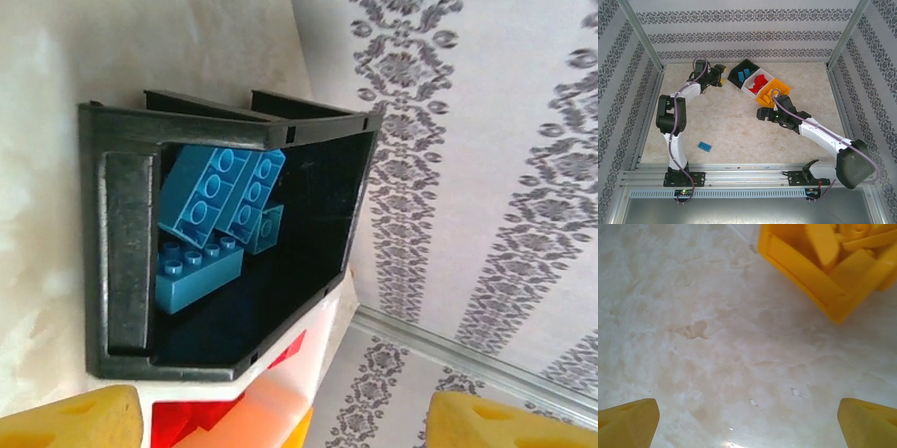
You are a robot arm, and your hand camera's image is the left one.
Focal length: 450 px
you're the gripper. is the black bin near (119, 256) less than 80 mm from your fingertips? no
